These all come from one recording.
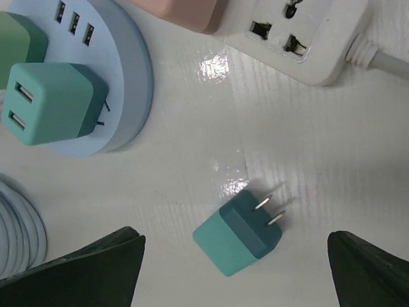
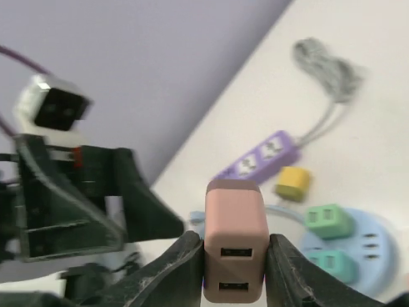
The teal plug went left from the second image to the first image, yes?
Yes

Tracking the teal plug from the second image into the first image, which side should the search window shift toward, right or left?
Left

